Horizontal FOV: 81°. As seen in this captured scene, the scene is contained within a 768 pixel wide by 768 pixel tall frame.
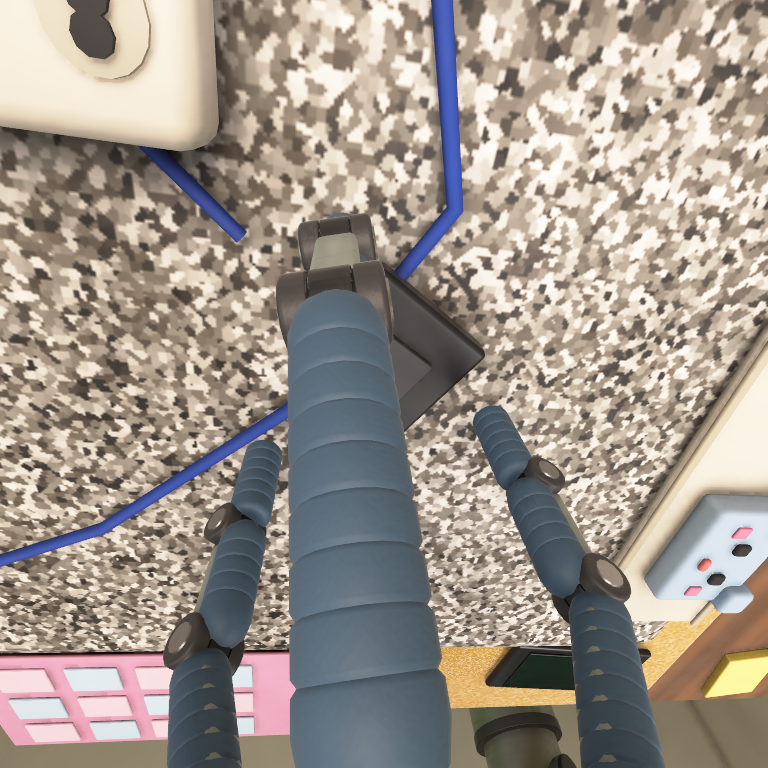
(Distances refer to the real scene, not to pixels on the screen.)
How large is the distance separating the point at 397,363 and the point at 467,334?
1.36 inches

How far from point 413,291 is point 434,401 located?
5.4 centimetres

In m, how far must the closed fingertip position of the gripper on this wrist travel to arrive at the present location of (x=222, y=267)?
0.076

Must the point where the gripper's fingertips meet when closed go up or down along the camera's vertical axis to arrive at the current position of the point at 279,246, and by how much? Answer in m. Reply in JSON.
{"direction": "up", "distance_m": 0.057}

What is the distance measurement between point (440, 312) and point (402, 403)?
0.045 m

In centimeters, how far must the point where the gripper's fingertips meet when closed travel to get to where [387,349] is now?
11.0

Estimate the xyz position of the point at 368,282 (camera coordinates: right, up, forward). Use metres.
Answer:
(-0.002, 0.016, 0.071)

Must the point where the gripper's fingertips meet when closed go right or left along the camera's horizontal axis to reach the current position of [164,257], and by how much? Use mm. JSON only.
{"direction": "left", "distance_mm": 80}

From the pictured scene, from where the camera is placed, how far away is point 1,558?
25.3 centimetres

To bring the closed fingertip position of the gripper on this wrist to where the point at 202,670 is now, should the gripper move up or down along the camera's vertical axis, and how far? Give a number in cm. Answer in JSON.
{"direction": "down", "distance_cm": 7.3}

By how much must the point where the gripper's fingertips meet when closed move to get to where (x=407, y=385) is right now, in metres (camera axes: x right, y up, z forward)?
(0.016, 0.002, 0.018)

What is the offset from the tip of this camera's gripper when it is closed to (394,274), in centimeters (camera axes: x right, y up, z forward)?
(1.0, 4.6, 0.1)

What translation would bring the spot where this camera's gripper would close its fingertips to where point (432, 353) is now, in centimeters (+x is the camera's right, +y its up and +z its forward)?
(2.7, 1.6, 1.6)

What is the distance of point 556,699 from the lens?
498mm

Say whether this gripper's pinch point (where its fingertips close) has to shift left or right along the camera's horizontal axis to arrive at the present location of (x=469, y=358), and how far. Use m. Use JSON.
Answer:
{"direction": "right", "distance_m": 0.043}

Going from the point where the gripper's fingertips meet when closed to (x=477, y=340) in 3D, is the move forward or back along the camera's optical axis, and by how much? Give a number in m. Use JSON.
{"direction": "forward", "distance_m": 0.027}

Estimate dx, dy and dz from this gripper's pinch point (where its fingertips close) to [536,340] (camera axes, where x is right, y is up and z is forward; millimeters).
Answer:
(77, 23, 33)

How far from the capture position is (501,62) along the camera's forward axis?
149 millimetres

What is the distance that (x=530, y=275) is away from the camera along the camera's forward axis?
0.628 ft

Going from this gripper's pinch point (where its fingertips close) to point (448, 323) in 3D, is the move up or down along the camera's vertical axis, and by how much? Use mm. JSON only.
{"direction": "up", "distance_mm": 28}
